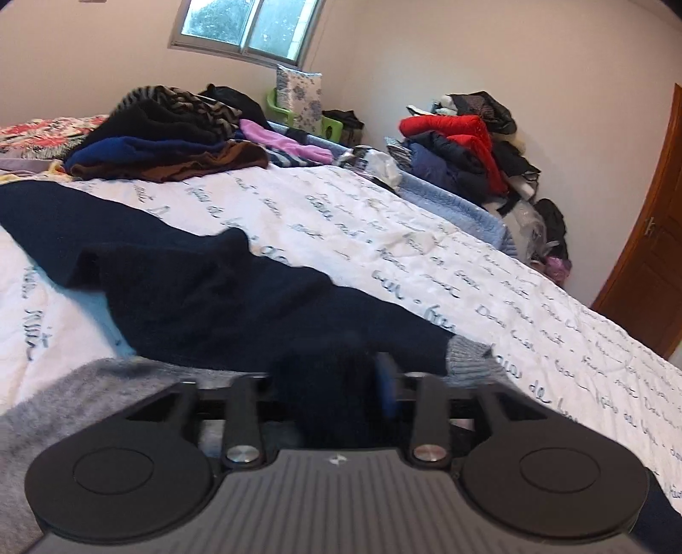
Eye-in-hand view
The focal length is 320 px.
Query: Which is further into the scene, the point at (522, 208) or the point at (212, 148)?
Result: the point at (522, 208)
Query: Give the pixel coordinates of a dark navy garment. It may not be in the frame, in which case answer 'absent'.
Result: (192, 298)
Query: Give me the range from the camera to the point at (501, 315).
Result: about 30.7 cm
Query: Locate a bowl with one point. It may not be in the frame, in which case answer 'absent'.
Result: absent
